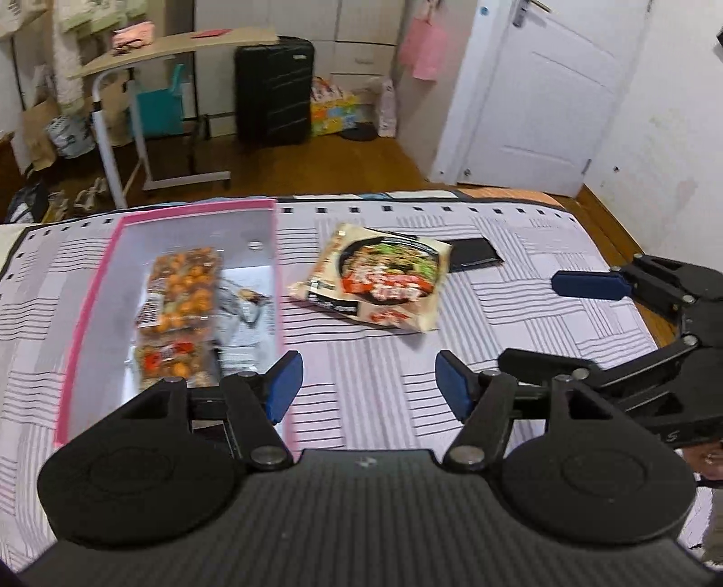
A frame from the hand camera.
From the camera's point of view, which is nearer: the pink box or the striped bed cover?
The pink box
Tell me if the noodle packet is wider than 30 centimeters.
No
